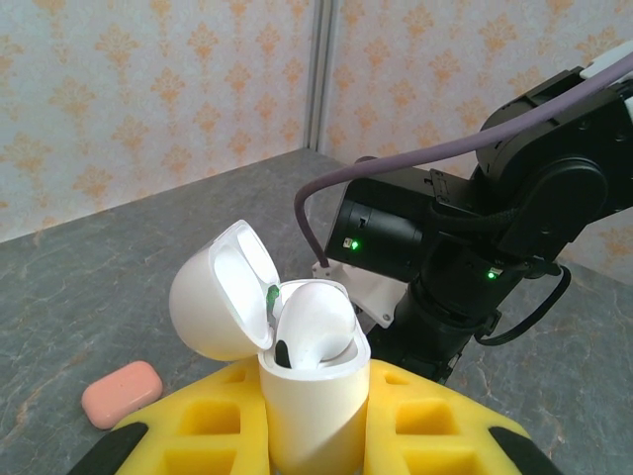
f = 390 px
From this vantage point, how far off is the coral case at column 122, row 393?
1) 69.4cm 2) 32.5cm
2)
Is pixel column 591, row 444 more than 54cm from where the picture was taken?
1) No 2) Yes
1)
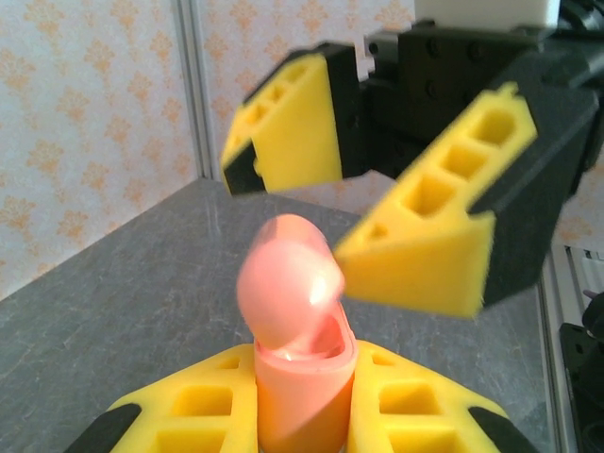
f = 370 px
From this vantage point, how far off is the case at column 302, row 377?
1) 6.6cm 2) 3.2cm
1)
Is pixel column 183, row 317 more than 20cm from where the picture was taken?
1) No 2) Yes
2)
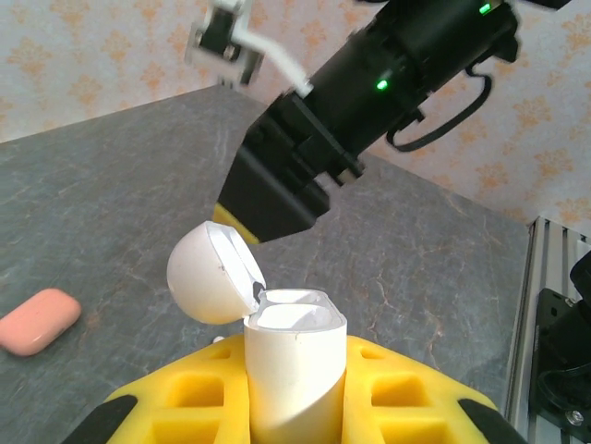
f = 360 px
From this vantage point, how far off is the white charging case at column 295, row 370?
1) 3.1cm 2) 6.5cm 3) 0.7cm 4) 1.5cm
2)
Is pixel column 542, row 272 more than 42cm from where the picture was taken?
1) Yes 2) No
1)
